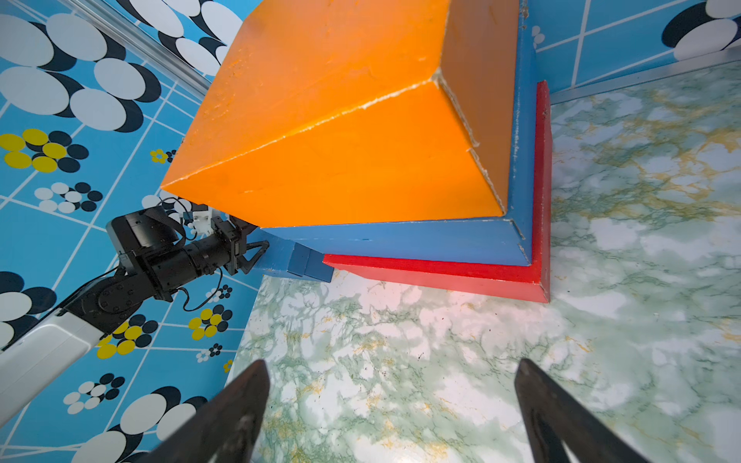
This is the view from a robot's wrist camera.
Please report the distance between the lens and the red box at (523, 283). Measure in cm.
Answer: 26.5 cm
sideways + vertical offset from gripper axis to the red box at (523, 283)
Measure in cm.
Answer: 13.9 cm to the right and 7.9 cm down
